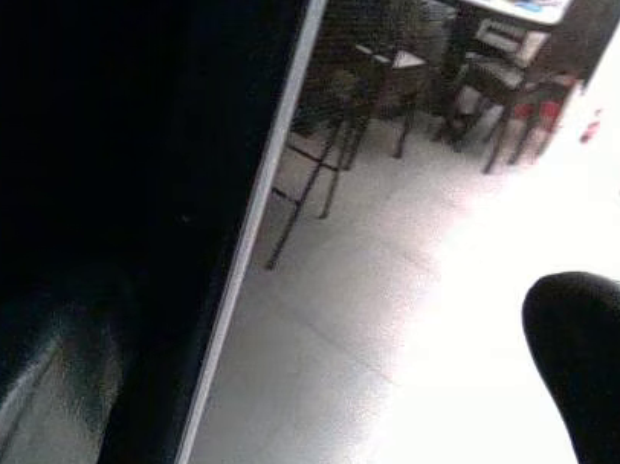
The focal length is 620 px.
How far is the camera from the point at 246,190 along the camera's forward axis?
0.308 ft

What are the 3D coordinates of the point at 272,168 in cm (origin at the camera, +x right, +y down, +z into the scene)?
(-0.6, -1.0, 9.3)

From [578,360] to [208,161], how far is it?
2.40 inches

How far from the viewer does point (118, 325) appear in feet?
0.281

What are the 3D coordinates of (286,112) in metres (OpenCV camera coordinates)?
(-0.004, -0.017, 0.088)

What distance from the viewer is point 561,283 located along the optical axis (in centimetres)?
9.9

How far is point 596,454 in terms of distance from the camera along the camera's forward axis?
0.083 meters

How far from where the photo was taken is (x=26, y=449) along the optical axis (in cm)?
6.4

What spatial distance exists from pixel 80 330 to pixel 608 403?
0.068 metres

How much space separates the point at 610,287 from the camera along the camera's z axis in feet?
0.301

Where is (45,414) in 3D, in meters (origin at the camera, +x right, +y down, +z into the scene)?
(-0.029, 0.020, 0.066)

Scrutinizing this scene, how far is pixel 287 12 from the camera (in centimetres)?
8.4

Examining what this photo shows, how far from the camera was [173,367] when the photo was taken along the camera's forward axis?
10.4 cm

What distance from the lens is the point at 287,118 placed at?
3.54 inches
